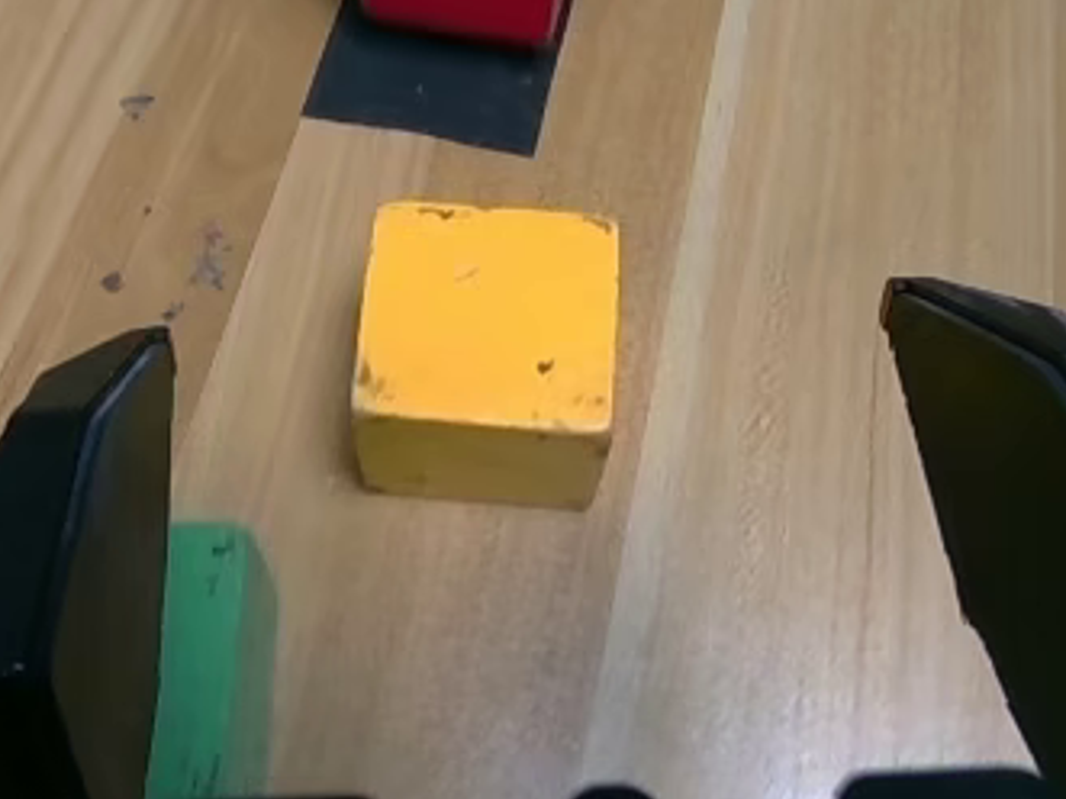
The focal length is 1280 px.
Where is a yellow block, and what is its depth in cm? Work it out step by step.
Pixel: (487, 304)
Endpoints: (475, 496), (497, 210)
Size in the image = √((497 − 475)² + (496 − 210)²) = 287 px
Physical size ≈ 4.9 cm
Depth = focal length × physical size ÷ size in the image = 1280 × 4.9 ÷ 287 = 21.9 cm
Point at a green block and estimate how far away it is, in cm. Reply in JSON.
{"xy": [207, 755], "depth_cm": 17.0}
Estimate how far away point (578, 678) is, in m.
0.210
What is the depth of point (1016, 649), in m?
0.098
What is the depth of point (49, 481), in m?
0.091
